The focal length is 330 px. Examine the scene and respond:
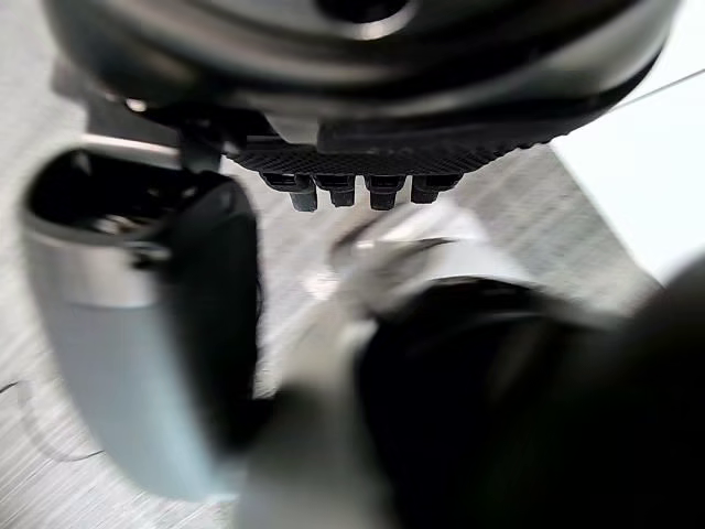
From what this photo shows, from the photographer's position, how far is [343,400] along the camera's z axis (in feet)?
0.240

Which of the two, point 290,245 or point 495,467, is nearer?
point 495,467

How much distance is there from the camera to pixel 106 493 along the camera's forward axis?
73.1 cm

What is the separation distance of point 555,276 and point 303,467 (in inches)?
28.23

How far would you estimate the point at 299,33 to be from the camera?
0.133 feet

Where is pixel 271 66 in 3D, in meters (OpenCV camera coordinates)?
(-0.011, -0.026, 0.043)

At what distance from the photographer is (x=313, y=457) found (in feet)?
0.220

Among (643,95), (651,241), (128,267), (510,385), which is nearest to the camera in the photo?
(128,267)

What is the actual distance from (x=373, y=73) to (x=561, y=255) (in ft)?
2.376

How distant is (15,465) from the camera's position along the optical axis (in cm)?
72.3

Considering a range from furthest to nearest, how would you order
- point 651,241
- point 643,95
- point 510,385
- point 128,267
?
point 651,241
point 643,95
point 510,385
point 128,267

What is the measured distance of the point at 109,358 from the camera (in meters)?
0.049

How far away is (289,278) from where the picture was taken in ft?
2.200

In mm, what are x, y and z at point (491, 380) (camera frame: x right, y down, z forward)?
(27, 22, 68)

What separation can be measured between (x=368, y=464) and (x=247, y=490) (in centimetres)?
2.5

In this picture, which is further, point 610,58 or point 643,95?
point 643,95

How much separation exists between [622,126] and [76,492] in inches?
49.07

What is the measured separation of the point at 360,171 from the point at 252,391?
0.054 meters

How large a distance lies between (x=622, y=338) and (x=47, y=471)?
1081 mm

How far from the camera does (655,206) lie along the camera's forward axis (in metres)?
0.520

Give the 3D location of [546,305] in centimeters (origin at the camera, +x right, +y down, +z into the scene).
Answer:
(4.6, 0.9, 8.2)

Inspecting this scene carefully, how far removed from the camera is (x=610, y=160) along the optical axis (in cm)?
53.3
